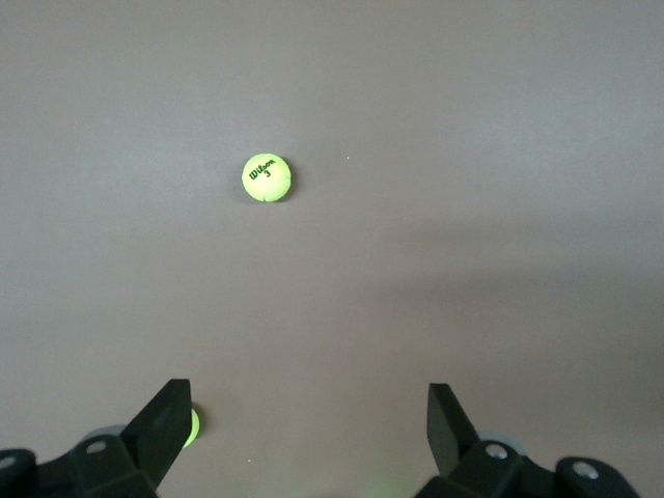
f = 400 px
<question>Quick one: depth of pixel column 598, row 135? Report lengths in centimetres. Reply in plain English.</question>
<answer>The distance between the camera and pixel column 598, row 135 comes out to 61.0 cm.</answer>
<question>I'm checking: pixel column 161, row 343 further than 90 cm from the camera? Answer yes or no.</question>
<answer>no</answer>
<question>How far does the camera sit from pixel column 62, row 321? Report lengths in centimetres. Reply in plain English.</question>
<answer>Pixel column 62, row 321 lies at roughly 64.0 cm from the camera.</answer>
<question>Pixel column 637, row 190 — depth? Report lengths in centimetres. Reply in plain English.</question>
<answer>Pixel column 637, row 190 lies at roughly 62.3 cm from the camera.</answer>
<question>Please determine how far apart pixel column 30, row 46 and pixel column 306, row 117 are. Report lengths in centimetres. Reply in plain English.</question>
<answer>Pixel column 30, row 46 and pixel column 306, row 117 sit about 41.2 cm from each other.</answer>
